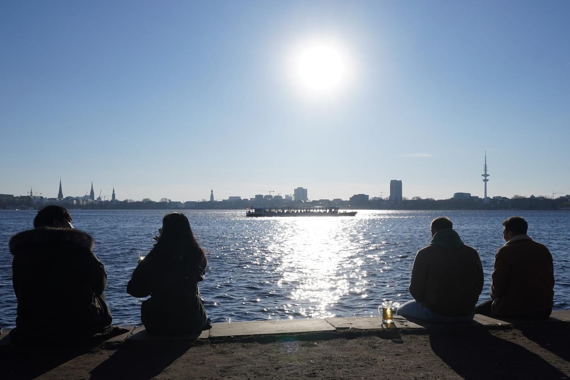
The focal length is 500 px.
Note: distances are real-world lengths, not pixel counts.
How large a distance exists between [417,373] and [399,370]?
166 millimetres

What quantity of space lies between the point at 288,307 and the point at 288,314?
0.96m

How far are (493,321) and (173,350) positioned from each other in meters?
3.99

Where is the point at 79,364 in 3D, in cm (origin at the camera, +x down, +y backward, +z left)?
(167, -480, 196)

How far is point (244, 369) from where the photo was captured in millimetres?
4623

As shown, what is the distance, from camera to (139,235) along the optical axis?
4900 cm

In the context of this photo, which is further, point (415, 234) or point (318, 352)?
point (415, 234)

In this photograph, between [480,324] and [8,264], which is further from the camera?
[8,264]

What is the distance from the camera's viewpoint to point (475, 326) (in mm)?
6063

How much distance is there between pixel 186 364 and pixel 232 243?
35.5m

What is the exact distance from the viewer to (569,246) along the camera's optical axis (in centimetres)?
3525

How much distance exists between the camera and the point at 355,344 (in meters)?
5.42

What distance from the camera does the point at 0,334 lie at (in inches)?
222

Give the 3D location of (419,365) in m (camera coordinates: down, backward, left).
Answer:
(1.67, -4.71, -1.28)

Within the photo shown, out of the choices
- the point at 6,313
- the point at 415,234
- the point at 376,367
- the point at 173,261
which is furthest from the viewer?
the point at 415,234

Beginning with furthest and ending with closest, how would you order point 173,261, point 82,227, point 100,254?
1. point 82,227
2. point 100,254
3. point 173,261

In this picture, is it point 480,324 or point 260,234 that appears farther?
point 260,234

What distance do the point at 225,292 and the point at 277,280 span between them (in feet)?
11.2

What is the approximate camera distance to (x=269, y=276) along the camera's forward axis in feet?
66.8

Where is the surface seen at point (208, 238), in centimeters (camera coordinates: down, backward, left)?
(461, -4735, 724)

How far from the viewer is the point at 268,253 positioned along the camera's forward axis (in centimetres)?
3166

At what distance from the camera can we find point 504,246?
662cm

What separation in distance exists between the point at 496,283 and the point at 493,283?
140 millimetres
